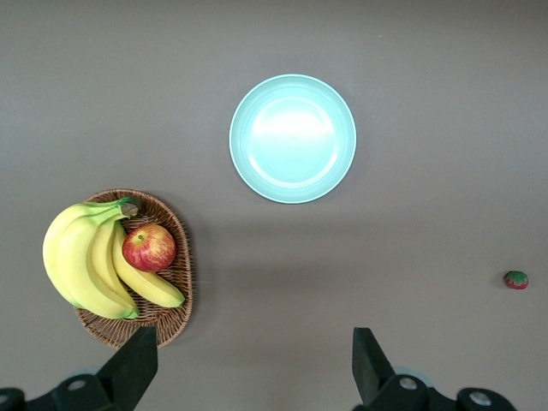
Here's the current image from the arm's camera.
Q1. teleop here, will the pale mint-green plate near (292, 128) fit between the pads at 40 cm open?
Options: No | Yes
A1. Yes

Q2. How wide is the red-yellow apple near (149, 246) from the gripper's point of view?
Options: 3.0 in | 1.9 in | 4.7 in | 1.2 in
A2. 3.0 in

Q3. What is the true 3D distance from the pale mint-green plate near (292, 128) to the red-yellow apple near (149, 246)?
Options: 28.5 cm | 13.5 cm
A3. 28.5 cm

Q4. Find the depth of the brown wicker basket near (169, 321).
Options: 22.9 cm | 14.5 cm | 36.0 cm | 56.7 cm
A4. 56.7 cm

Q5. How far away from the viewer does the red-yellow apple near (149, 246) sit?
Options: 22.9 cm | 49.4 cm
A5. 49.4 cm

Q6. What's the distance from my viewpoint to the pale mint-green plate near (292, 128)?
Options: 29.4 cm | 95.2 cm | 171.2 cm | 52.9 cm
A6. 52.9 cm

